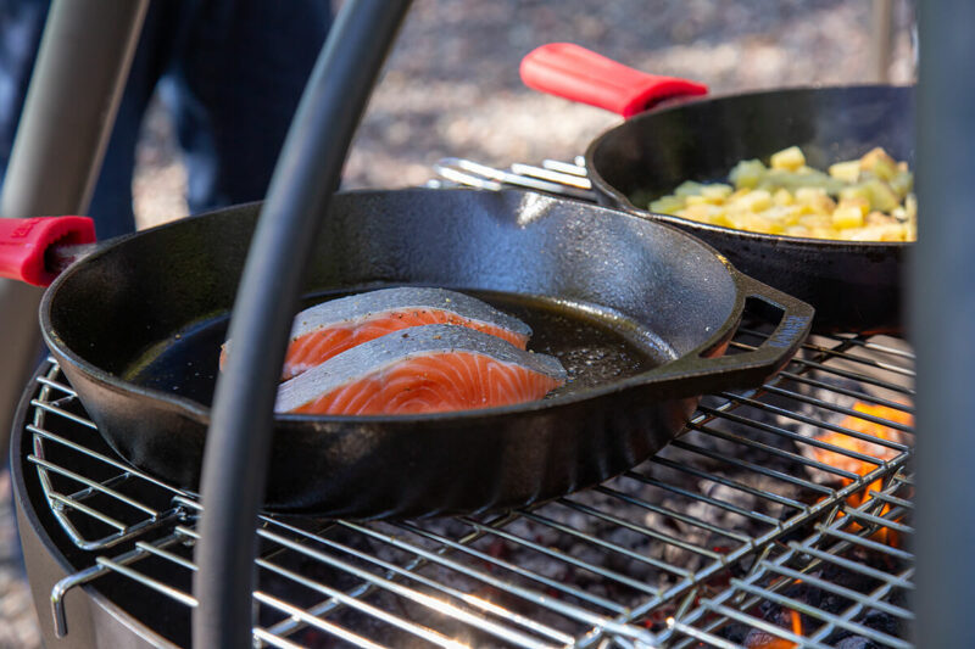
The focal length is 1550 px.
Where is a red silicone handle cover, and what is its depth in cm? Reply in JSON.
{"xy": [599, 79], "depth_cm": 87.0}
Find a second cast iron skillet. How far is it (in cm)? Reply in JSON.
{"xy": [730, 141], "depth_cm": 90.5}
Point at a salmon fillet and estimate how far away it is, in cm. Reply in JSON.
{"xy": [386, 318], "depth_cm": 69.0}
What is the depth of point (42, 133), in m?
0.765
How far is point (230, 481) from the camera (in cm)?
47.0
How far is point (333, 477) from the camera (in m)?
0.563
